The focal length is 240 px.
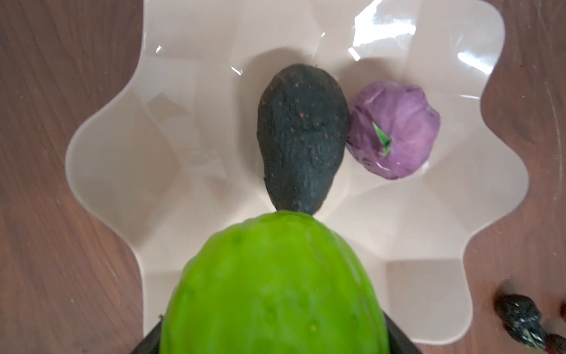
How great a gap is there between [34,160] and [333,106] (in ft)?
0.635

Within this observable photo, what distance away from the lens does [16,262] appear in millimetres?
155

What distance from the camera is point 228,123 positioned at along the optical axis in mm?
163

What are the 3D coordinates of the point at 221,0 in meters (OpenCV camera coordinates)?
(-0.035, -0.094, 0.137)

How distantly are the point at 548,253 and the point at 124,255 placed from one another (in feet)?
1.388

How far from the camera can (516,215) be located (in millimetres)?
258

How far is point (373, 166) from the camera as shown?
0.496 ft

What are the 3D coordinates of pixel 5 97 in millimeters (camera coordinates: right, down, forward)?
(-174, -47, 146)

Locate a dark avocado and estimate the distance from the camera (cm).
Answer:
[304, 137], 13.5 cm

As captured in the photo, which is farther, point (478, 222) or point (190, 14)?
point (478, 222)

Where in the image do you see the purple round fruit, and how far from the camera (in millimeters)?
(398,129), 139 millimeters

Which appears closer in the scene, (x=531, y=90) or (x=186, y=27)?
(x=186, y=27)

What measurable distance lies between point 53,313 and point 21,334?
23 millimetres

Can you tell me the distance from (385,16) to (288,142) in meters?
0.117

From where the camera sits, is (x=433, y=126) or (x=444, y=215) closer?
(x=433, y=126)

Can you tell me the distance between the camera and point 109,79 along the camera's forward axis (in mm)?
158

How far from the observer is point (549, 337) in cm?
27.6

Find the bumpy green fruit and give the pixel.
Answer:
(272, 293)

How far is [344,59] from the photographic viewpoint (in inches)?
7.04

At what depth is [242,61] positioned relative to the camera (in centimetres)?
15.5
